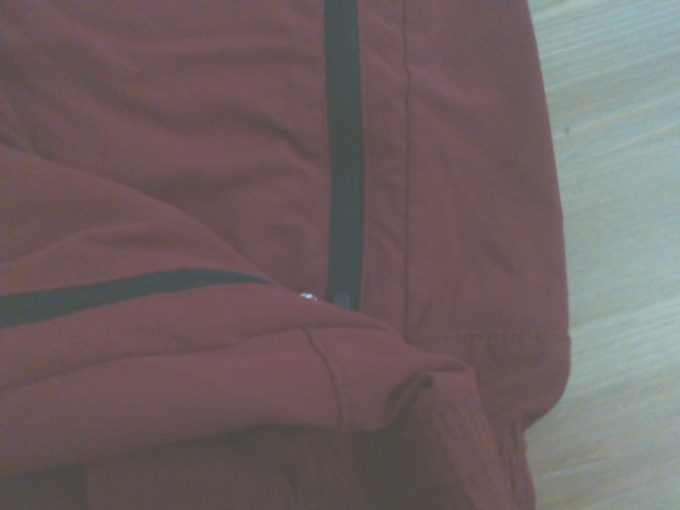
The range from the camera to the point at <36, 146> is twenty centimetres.
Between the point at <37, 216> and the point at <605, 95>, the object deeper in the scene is the point at <605, 95>.
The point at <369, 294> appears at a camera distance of twenty centimetres.
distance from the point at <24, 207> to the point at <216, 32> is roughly eight centimetres
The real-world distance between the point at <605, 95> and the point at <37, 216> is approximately eighteen centimetres.
